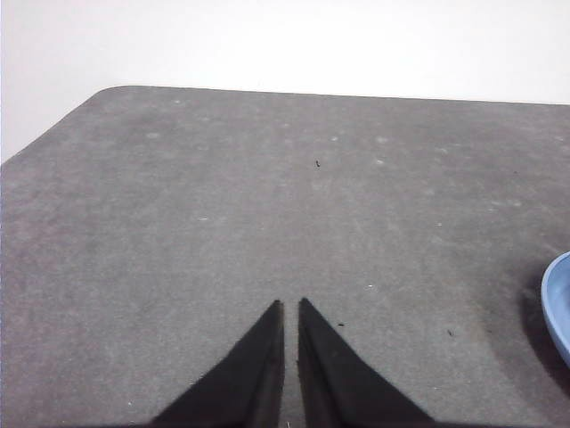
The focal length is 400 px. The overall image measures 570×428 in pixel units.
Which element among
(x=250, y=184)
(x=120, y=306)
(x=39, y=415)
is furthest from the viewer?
(x=250, y=184)

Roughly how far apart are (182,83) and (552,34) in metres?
0.630

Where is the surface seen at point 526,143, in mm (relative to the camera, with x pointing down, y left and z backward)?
(-101, -331, -573)

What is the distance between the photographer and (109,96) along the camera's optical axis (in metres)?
0.664

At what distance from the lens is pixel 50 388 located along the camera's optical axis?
0.749ft

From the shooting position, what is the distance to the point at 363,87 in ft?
2.348

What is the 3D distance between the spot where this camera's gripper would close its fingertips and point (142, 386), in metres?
0.156

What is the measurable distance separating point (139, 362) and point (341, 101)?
1.852ft

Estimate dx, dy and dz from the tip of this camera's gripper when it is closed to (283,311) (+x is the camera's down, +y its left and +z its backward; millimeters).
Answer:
(39, 7, -161)

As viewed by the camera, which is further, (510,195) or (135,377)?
(510,195)

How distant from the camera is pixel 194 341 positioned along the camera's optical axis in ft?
0.852

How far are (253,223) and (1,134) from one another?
2.056 ft

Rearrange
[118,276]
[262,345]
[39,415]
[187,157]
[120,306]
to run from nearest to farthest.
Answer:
1. [262,345]
2. [39,415]
3. [120,306]
4. [118,276]
5. [187,157]

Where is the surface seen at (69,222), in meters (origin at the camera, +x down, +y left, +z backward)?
(0.007, 0.199, -0.363)

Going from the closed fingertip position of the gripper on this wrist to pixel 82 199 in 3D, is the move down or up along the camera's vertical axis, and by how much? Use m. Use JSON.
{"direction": "up", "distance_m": 0.045}

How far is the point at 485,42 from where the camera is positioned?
26.80 inches

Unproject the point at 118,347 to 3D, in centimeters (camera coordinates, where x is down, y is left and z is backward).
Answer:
(8.3, 10.8, -25.4)

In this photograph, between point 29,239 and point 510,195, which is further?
point 510,195

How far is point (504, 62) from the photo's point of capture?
701mm

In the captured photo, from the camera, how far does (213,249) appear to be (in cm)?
34.0

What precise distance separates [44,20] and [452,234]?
68.5cm

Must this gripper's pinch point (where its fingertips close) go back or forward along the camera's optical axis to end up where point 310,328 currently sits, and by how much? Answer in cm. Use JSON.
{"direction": "back", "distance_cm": 2.2}

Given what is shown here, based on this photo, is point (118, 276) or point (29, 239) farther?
point (29, 239)

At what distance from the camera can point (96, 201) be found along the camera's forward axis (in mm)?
394

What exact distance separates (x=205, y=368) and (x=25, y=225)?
0.230 m

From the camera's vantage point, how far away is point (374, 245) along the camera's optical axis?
35.3 centimetres

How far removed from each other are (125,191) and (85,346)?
0.195 meters
